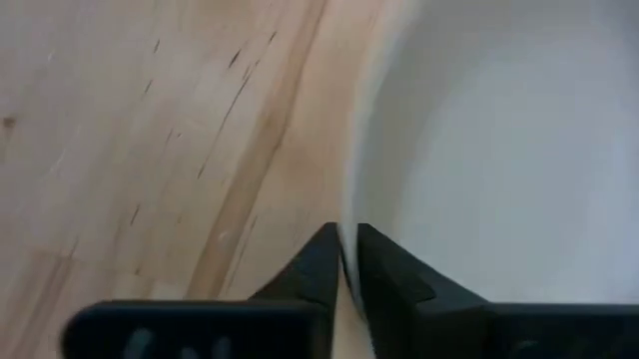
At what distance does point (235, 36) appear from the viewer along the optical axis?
0.356 feet

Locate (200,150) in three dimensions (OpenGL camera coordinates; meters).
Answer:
(-0.039, 0.010, -0.104)

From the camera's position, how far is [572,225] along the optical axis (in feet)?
0.47

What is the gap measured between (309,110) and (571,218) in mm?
125

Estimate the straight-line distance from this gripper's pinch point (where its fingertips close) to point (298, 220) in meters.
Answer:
0.02

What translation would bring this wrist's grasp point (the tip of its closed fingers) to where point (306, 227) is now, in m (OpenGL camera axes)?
(-0.016, 0.002, -0.012)

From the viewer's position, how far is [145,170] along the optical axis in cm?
9.7

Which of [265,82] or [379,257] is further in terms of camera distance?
[265,82]

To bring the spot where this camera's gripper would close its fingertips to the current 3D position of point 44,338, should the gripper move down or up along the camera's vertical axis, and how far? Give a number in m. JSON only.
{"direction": "down", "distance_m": 0.023}

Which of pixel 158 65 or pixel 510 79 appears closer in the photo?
pixel 158 65

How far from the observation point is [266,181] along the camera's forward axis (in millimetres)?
114

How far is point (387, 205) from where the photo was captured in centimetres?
11.5

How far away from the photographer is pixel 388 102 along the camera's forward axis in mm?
116

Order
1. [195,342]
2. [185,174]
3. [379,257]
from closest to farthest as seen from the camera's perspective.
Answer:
[195,342], [379,257], [185,174]

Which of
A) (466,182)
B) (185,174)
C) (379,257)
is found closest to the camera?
(379,257)

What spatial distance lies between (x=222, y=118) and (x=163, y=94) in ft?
0.06

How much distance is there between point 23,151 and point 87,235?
27 millimetres

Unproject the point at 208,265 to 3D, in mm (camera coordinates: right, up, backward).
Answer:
(-37, -27, -106)

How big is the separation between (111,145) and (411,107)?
0.322 ft

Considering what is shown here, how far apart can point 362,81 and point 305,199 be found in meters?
0.05

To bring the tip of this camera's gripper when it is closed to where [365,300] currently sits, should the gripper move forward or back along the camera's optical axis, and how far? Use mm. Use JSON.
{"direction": "back", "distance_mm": 20}

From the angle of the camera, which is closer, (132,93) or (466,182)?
(132,93)

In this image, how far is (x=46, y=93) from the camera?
3.38 inches

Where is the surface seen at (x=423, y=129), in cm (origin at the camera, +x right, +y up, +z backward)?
(3.8, 2.0, -11.9)

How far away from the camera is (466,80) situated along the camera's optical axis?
0.400ft

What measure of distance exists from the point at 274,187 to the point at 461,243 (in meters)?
0.07

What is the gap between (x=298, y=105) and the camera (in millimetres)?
119
